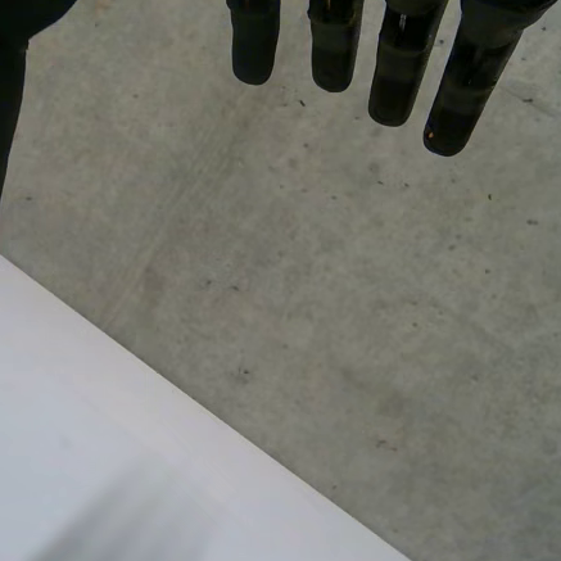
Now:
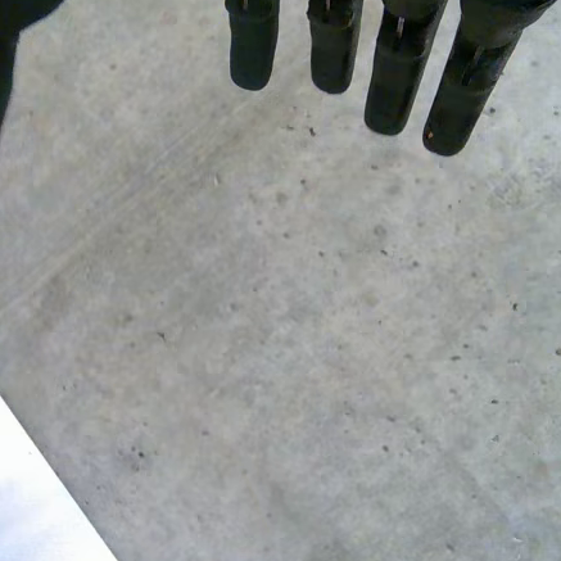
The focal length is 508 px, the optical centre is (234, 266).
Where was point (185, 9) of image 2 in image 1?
[175, 30]
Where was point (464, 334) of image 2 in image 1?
[454, 228]
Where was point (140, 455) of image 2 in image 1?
[245, 372]
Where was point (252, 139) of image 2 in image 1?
[258, 123]
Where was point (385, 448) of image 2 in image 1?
[414, 324]
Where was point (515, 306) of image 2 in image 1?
[490, 196]
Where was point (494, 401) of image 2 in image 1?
[487, 271]
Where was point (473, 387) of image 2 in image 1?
[469, 265]
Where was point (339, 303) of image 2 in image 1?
[356, 230]
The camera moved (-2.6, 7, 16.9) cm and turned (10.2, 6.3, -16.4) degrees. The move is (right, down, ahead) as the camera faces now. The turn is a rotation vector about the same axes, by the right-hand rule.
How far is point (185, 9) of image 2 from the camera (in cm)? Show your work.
In image 1: (175, 30)
Lens distortion: small
Without the rotation = (175, 30) rotated by (-10.2, -6.3, 16.4) degrees = (177, 115)
Parallax in y = 115 - 9 = 106 px
Pixels from centre = 115 - 266 = -151 px
Depth = (focal length · move down - pixels from centre · move ahead) / parallax = (508 · 7 - (-151) · 16.9) / 106 = (3556 - (-2551.9)) / 106 = 6107.9 / 106 = 57.6 cm
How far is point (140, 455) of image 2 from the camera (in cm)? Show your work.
In image 1: (245, 372)
Lens distortion: small
Without the rotation = (245, 372) rotated by (-10.2, -6.3, 16.4) degrees = (143, 462)
Parallax in y = 462 - 455 = 7 px, too small to triangulate
Depth by eye ≈ 49.7 cm
